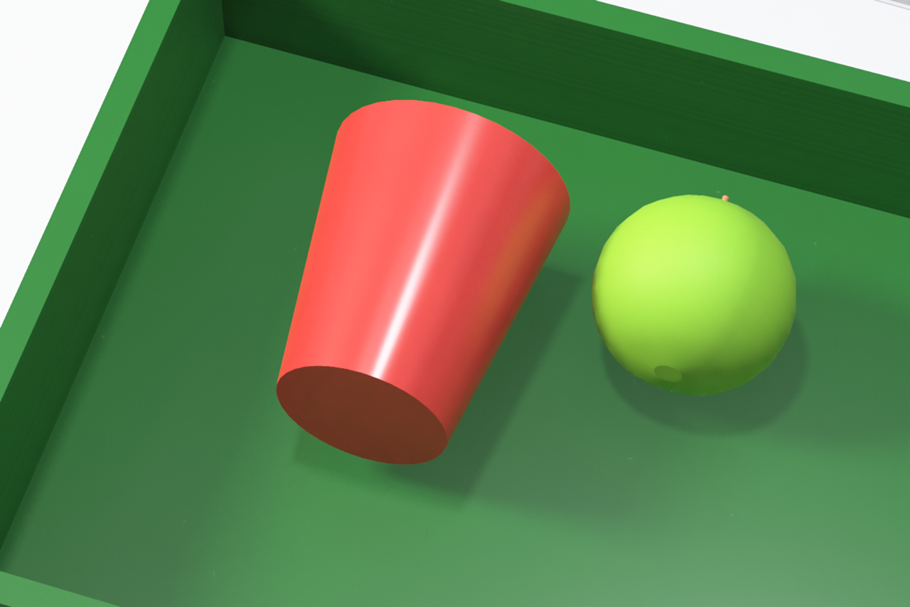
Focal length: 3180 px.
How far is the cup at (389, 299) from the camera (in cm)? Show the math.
Physical span ≈ 13.0 cm
Endpoints: (320, 439), (481, 117)
Span in the image = √((481 - 320)² + (439 - 117)²) = 360 px
Distance = focal length × physical span / span in the image = 3180 × 13.0 / 360 = 114.8 cm
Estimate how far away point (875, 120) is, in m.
1.18
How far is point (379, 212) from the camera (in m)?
1.13
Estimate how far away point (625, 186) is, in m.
1.23
